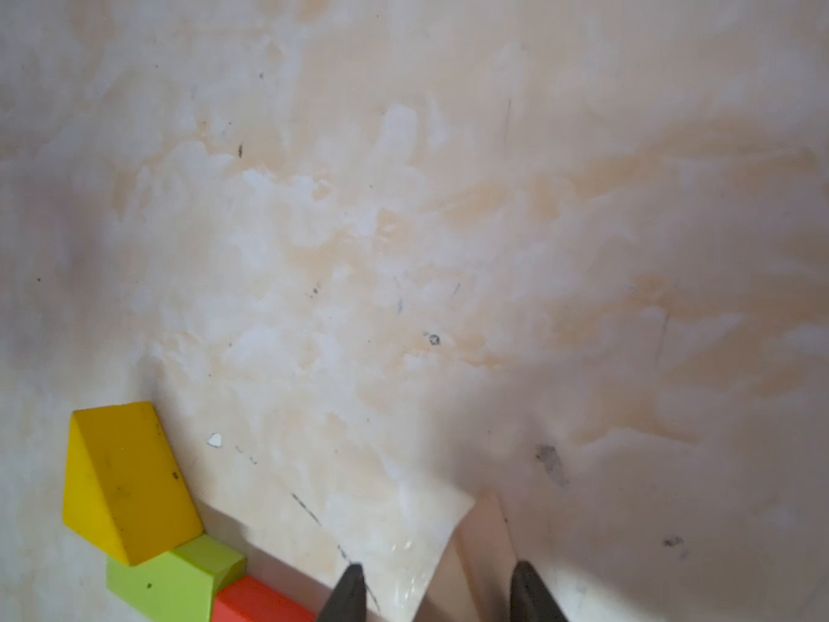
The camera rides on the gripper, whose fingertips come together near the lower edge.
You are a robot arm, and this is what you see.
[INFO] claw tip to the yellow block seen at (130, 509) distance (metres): 0.119
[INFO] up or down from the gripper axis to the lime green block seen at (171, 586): down
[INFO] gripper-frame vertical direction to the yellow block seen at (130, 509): down
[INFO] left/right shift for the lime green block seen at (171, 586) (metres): left 0.096
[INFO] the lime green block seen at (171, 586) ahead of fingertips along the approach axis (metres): 0.038
